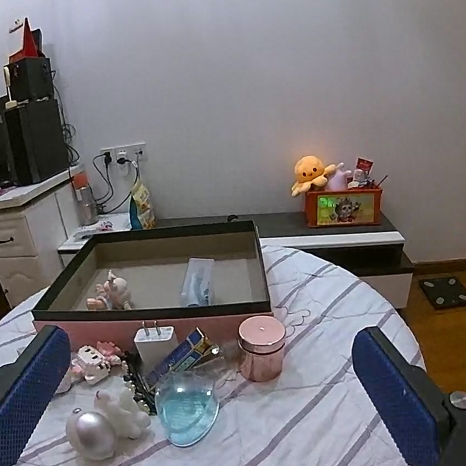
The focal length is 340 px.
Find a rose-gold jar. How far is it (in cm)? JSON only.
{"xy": [262, 334], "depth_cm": 30.3}
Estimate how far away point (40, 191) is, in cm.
130.3
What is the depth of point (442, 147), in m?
1.33
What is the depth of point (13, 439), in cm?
6.2
